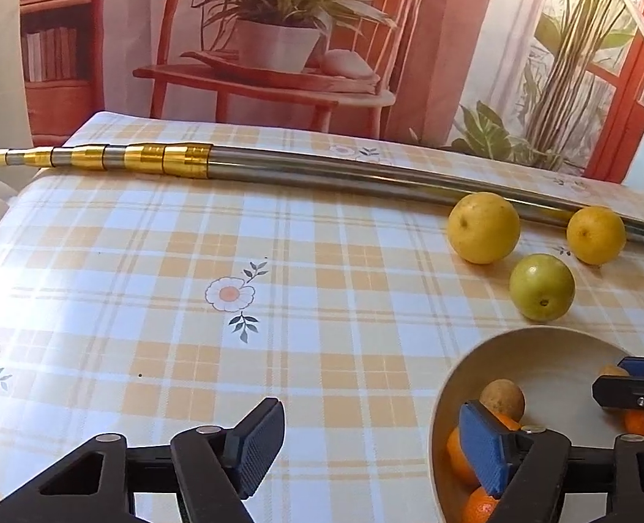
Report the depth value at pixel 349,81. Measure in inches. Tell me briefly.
Along the camera's viewing axis, pixel 349,81 is 29.4 in out.
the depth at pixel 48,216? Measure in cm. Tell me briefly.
Measured from the camera, pixel 48,216 is 32.8 cm away.
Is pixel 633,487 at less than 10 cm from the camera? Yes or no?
Yes.
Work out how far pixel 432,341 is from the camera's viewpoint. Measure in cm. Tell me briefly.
In this image, the depth of pixel 432,341 is roughly 27.8 cm.
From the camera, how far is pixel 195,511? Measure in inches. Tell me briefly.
From where the picture was taken, pixel 195,511 is about 2.6 in away.
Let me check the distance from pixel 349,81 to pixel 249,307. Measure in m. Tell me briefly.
Measured point to point, pixel 349,81 and pixel 249,307 are 0.582 m apart.
